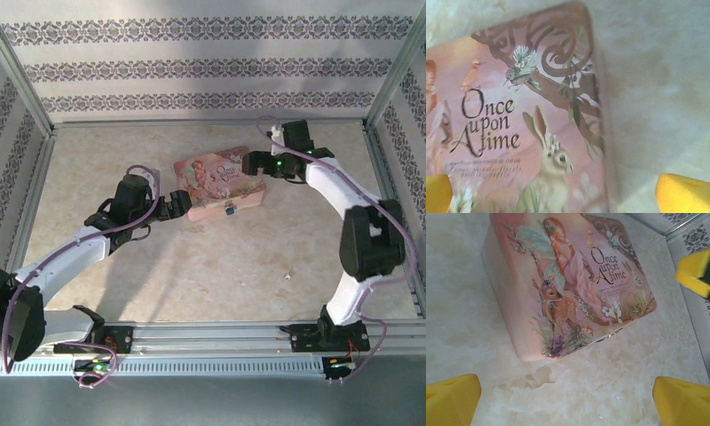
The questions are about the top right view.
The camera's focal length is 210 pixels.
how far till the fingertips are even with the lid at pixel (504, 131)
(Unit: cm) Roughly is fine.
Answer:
Around 7 cm forward.
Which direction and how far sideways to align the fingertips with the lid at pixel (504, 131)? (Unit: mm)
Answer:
My estimate is 39 mm to the left.
